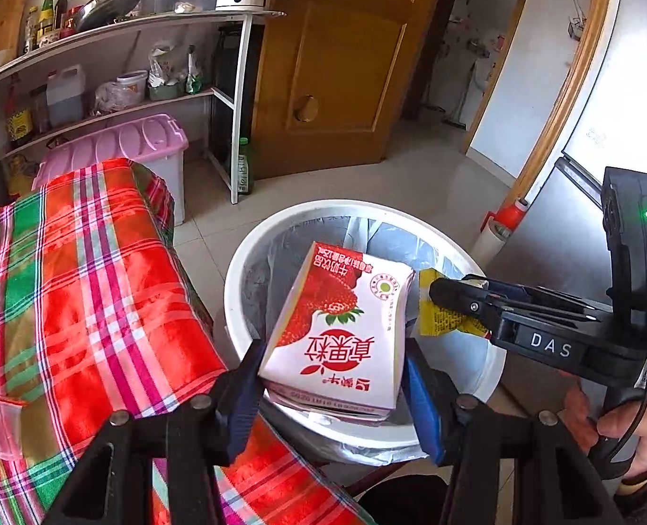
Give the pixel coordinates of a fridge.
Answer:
(644, 134)

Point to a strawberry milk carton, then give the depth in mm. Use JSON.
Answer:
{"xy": [341, 323], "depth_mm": 109}

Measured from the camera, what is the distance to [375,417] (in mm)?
93

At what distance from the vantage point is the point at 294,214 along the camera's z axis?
10.85 inches

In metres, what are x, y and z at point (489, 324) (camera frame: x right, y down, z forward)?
(0.087, 0.032, 0.133)

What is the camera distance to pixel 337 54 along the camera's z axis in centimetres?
96.0

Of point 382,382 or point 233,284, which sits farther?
point 233,284

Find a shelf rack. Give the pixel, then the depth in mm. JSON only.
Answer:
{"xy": [237, 100], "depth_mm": 794}

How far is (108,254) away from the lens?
0.198 meters

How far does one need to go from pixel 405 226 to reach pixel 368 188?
3.653 ft

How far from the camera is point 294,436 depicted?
0.523 feet

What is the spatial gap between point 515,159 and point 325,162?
5.407 feet

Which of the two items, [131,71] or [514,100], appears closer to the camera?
[131,71]

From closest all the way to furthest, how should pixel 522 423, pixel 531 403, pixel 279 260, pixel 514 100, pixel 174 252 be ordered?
pixel 522 423 < pixel 174 252 < pixel 279 260 < pixel 531 403 < pixel 514 100

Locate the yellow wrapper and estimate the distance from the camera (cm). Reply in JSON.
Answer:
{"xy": [436, 318], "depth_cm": 17.7}

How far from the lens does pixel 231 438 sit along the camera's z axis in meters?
0.065

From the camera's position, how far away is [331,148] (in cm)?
132.1

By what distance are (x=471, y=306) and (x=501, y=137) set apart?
7.946ft

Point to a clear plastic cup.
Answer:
(0, 427)

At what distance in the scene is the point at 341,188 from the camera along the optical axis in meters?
1.311

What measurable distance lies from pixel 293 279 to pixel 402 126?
2.442 metres

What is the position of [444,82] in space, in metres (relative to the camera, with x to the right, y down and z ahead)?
(1.305, -1.985, 2.535)

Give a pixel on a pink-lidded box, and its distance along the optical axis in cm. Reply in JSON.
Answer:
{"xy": [147, 143], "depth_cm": 71.4}
